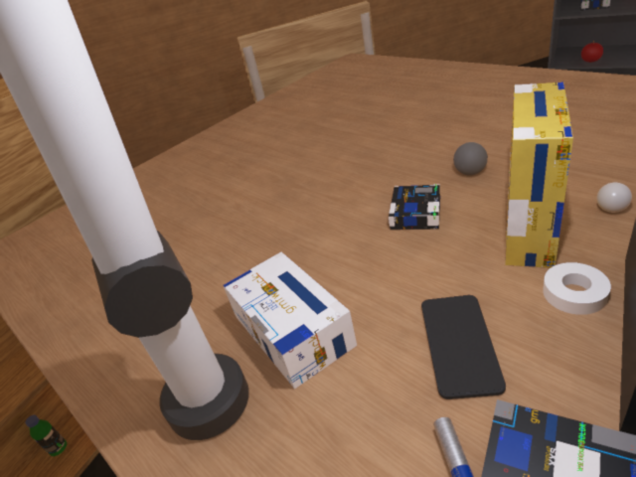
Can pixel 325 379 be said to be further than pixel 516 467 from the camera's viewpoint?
Yes

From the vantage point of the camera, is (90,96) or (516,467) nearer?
(90,96)

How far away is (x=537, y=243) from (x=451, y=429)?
0.907ft

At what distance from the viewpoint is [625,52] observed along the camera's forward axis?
192.1 centimetres

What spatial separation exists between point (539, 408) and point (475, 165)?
0.439 meters

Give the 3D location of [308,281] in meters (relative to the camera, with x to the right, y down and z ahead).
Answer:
(-0.012, 0.054, 0.601)

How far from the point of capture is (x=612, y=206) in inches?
26.34

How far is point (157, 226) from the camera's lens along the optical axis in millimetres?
902

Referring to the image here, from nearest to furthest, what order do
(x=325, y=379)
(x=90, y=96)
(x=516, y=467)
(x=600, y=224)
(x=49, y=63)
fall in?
(x=49, y=63) → (x=90, y=96) → (x=516, y=467) → (x=325, y=379) → (x=600, y=224)

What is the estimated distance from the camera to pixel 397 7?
8.568ft

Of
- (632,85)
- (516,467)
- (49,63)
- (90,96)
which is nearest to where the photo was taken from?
(49,63)

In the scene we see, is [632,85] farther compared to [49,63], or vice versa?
[632,85]

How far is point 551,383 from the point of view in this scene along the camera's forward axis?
0.498m

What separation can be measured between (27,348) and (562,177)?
755 millimetres

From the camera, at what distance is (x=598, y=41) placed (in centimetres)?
201.4

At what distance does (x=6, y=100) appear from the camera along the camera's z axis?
39.65 inches

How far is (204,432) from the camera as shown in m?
0.510

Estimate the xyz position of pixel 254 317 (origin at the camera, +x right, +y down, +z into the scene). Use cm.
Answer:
(-7.5, 9.4, 56.8)

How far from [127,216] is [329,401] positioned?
0.979ft

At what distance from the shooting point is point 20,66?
0.998 ft

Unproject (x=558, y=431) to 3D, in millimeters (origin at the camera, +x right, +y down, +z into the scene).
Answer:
(224, 180, 444)

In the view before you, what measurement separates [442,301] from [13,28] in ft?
1.672

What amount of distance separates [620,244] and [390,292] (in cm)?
31.2
